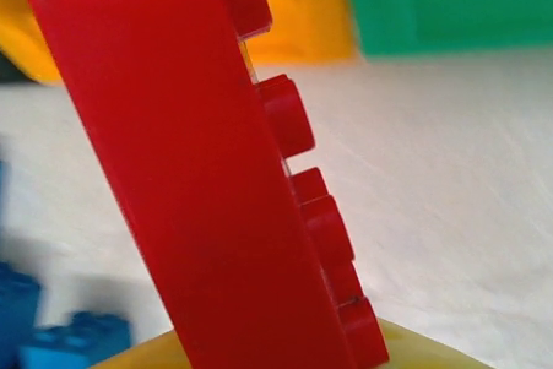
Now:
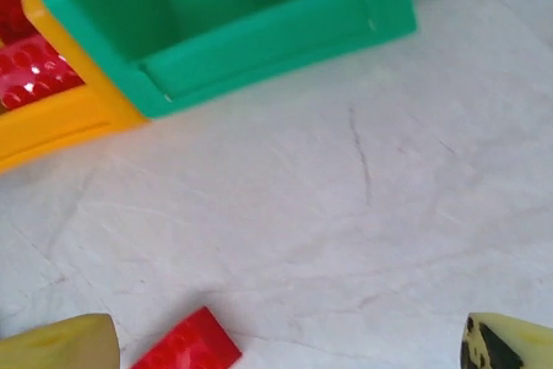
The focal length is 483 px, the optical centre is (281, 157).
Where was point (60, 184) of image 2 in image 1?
hidden
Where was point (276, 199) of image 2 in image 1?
[489, 202]
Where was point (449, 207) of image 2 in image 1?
out of view
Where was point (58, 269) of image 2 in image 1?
hidden
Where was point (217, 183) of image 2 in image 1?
[403, 160]
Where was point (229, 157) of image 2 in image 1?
[432, 130]
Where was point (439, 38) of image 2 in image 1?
out of view
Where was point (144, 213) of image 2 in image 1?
hidden
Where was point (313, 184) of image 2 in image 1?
[552, 196]
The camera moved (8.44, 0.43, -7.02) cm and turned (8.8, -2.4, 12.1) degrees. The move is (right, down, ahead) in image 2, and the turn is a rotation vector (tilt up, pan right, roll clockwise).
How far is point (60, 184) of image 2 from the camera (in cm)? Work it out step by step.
Same point in image 1: hidden, so can't triangulate
Depth by eye ≈ 27.4 cm
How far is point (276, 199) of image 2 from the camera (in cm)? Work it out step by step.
Same point in image 1: (489, 202)
Lens distortion: small
With the camera's turn undone = (489, 202) rotated by (-8.8, 2.4, -12.1) degrees = (531, 230)
Parallax in x = 531 - 276 = 255 px
Pixels from centre = 531 - 281 = 250 px
Depth = (focal length × move right - pixels from centre × move ahead) / parallax = (483 × 8.44 - 250 × (-7.02)) / 255 = (4076.52 - (-1755)) / 255 = 5831.52 / 255 = 22.9 cm
